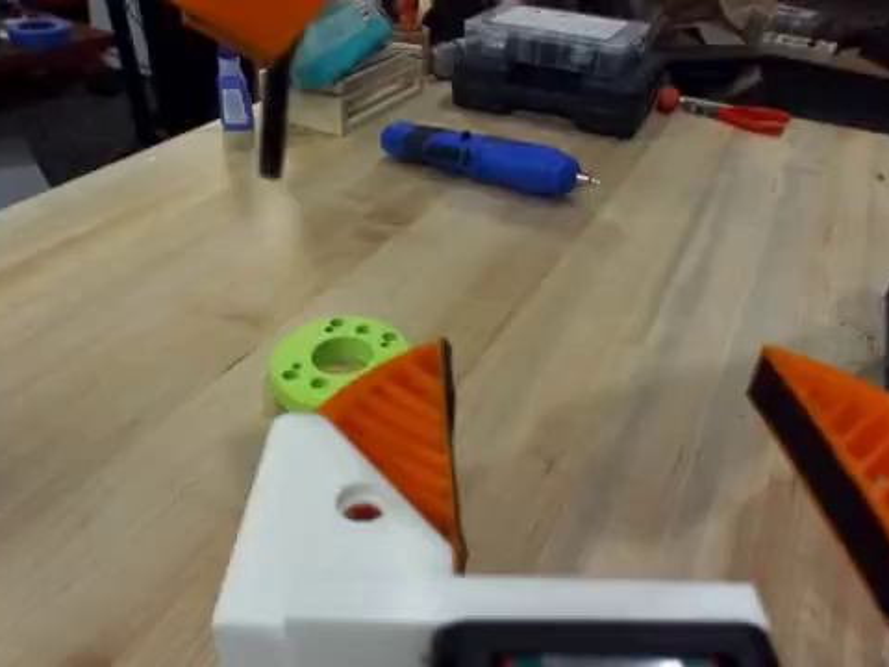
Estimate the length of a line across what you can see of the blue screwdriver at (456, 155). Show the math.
Actual size ≈ 22.1 cm
Opposite edges: (381, 143), (595, 179)
Size in the image = √((595 - 381)² + (179 - 143)²) = 217 px
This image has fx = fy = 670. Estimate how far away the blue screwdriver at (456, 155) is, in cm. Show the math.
Depth = focal length × actual size / size in the image = 670 × 22.1 / 217 = 68.2 cm
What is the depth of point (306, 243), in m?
0.569
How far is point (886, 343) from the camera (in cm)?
49.0
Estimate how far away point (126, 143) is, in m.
2.472
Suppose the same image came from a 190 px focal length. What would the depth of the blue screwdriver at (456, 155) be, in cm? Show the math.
Depth = focal length × actual size / size in the image = 190 × 22.1 / 217 = 19.4 cm
